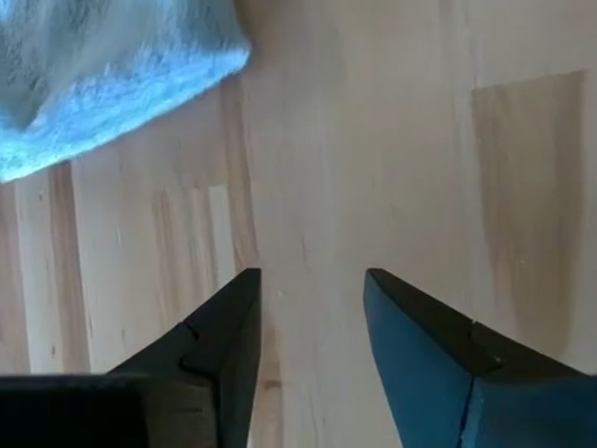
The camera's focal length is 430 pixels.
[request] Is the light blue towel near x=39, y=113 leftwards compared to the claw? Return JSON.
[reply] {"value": true}
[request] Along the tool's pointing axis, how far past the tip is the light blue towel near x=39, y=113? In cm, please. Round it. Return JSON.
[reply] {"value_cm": 8}
